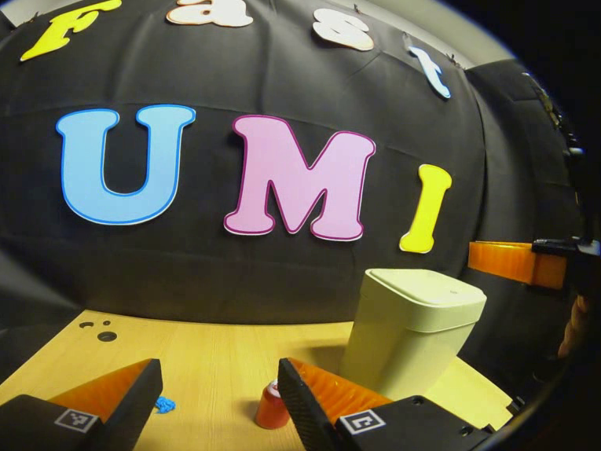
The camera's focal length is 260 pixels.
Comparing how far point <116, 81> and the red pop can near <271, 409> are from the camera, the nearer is the red pop can near <271, 409>.
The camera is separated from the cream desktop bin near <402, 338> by 32.6 centimeters.
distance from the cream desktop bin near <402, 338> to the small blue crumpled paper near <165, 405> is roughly 41.8 centimeters
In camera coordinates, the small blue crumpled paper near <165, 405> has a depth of 28.4 centimeters.
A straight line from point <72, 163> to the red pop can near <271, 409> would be 69.9 centimeters long.
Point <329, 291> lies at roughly 68.9 centimeters from the camera.
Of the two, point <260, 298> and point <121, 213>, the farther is point <260, 298>.
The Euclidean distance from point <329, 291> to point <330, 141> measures 44.9 centimeters.
